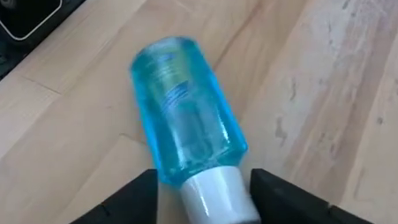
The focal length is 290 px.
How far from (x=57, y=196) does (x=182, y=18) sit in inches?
4.72

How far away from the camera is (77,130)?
13.4 centimetres

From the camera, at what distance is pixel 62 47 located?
171mm

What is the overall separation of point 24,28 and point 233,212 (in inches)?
6.24

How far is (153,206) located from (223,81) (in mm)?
76

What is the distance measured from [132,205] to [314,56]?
11.7 cm

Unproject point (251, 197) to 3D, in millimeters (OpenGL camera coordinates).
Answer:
(19, -31, -102)

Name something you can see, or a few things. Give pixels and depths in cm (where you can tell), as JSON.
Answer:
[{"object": "clear blue bottle", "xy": [183, 113]}, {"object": "white cap", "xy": [219, 202], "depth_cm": 9.0}]

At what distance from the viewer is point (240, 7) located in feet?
0.571

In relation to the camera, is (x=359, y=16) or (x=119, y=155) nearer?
(x=119, y=155)

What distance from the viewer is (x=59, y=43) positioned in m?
0.174

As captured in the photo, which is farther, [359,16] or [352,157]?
[359,16]

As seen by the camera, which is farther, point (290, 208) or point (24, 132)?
point (24, 132)

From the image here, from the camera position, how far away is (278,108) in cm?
13.1

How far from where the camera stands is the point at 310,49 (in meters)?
0.150

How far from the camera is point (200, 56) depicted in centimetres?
13.1

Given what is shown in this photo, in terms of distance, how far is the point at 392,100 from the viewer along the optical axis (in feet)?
0.420

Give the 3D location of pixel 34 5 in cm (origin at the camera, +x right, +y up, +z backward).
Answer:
(-9.8, 6.4, -16.5)
